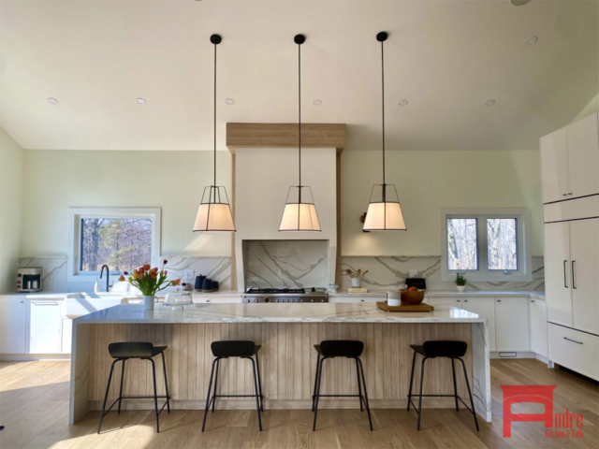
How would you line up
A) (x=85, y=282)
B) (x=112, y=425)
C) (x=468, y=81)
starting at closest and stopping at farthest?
(x=112, y=425)
(x=468, y=81)
(x=85, y=282)

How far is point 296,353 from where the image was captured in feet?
11.8

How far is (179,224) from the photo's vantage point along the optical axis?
573 centimetres

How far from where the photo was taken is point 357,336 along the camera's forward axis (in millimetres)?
3629

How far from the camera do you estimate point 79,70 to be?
173 inches

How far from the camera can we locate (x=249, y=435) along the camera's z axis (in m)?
3.08

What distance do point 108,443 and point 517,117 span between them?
5.40 meters

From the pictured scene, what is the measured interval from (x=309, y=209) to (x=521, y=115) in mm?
3432

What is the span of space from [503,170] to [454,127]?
43.1 inches

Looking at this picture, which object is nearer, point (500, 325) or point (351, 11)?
point (351, 11)

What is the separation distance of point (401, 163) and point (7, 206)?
525 centimetres

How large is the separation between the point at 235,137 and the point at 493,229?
3.78 metres

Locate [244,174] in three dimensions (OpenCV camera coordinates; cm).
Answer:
(-68, -62, 519)

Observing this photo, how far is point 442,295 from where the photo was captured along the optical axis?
17.0 feet

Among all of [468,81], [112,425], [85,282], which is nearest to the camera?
[112,425]

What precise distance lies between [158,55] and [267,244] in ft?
8.70

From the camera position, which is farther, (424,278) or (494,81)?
(424,278)

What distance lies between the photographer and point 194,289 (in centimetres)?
547

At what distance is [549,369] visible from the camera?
185 inches

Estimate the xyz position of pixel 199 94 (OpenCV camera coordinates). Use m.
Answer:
(-1.13, -1.48, 4.73)

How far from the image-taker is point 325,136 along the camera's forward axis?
17.0ft

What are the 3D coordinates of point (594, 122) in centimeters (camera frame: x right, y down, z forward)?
(283, -98, 399)

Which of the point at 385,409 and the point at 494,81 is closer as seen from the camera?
the point at 385,409
